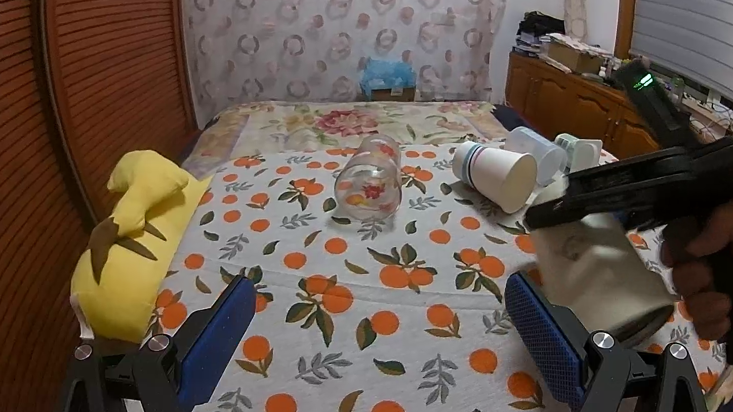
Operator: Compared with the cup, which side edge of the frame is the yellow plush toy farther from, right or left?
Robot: Right.
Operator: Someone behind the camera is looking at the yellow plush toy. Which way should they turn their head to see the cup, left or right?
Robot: Right.
